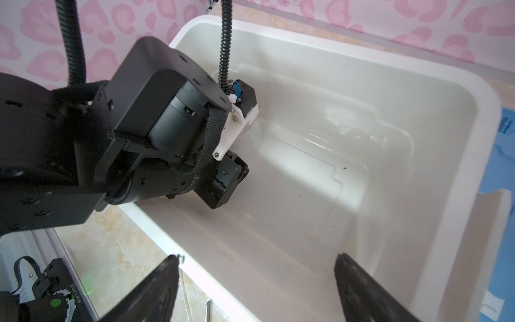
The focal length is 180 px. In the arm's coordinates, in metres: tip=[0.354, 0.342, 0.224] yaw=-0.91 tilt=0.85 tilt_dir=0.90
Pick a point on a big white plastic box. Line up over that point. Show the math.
Big white plastic box: pixel (365, 146)
Spot straight below the gripper: (288, 242)
Offset right in the image ≈ 0.120 m
Offset up in the image ≈ 0.121 m
Image right, in the arm's axes = (cos(yaw), sin(yaw)) = (cos(-0.91), sin(-0.91)) = (0.614, -0.790)
Image up, in the arm's axes = (-sin(yaw), cos(yaw)) = (0.790, 0.614)
Move = offset right * image right + offset up * image up = 0.120 * (0.614, -0.790) + 0.121 * (0.790, 0.614) = (0.169, -0.021) m
New position = tip + move = (0.354, 0.342) + (0.169, -0.021) = (0.523, 0.321) m
Distance to move = sqrt(0.169^2 + (-0.021)^2) = 0.170 m
Lined up before the move (within 0.02 m)? 0.170 >= 0.02, so no
